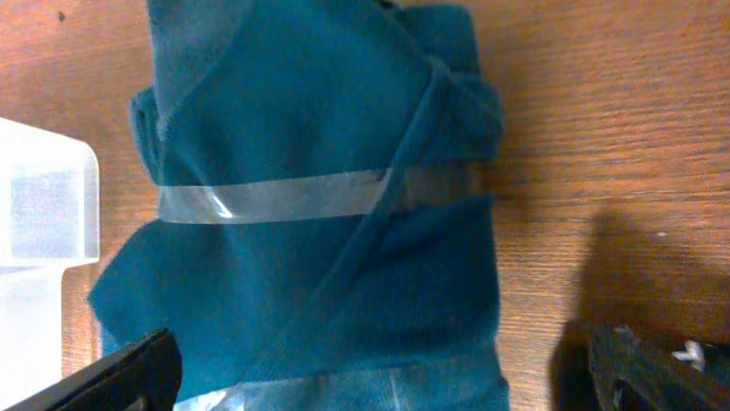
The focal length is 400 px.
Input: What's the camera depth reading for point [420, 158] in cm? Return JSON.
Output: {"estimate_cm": 11.3}
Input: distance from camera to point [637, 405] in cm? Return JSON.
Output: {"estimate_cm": 7.3}
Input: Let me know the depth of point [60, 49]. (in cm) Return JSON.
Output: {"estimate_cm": 23.2}
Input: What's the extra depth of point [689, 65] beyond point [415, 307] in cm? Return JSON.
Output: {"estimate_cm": 2.7}
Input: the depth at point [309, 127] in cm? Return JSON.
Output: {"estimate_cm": 11.8}
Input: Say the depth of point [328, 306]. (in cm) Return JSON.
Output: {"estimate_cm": 11.3}
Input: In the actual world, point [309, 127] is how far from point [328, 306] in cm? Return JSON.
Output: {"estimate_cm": 5.2}
